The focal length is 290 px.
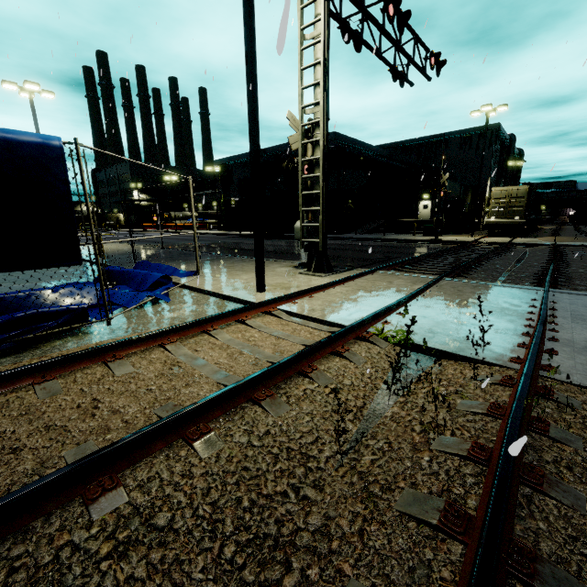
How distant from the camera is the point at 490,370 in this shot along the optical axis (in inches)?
142

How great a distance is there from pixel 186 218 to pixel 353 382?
68066 millimetres

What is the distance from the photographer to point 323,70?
25.6ft

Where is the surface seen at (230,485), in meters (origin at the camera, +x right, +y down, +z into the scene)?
(-0.45, 1.38, 2.10)

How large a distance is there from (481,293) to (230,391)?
259 inches

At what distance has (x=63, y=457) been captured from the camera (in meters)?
2.30

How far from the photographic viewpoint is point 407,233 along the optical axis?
1320 inches

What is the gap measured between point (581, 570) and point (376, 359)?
2618mm

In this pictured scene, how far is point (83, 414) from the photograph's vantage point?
2.84 metres

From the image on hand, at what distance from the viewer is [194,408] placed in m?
2.55

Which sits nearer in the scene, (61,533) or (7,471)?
(61,533)

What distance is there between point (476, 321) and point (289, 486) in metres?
4.49

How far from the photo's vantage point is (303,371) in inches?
138

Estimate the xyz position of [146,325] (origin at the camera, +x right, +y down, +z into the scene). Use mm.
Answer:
(-2821, 606, 5625)

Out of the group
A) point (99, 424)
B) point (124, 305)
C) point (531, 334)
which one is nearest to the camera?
point (99, 424)

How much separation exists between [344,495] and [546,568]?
1.08 meters

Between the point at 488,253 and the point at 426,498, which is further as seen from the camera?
the point at 488,253

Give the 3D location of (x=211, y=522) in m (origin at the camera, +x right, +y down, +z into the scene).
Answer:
(-0.52, 1.45, 1.86)

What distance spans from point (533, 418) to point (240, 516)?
8.41 ft

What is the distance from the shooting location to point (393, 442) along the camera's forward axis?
252 centimetres

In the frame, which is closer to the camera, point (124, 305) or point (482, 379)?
point (482, 379)

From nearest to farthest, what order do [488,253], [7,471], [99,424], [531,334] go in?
[7,471] < [99,424] < [531,334] < [488,253]

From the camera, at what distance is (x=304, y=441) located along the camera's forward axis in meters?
2.55
